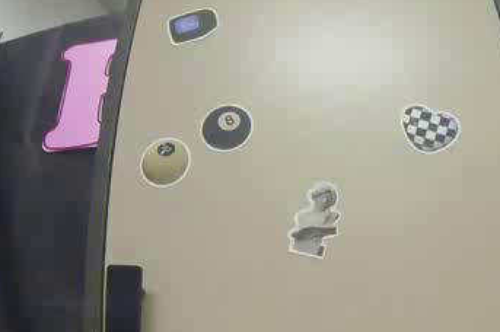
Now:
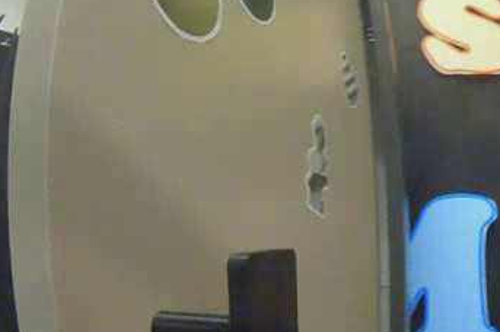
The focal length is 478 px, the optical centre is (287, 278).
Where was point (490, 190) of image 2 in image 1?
hidden
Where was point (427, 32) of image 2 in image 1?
hidden
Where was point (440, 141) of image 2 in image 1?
hidden
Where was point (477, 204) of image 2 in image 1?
hidden
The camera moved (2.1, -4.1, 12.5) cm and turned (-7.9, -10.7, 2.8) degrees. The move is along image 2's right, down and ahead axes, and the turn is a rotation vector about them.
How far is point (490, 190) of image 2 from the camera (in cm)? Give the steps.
Match in image 1: hidden, so can't triangulate
Estimated depth: about 73.5 cm
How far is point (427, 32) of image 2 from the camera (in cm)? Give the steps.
Match in image 1: hidden, so can't triangulate
Estimated depth: about 74.6 cm
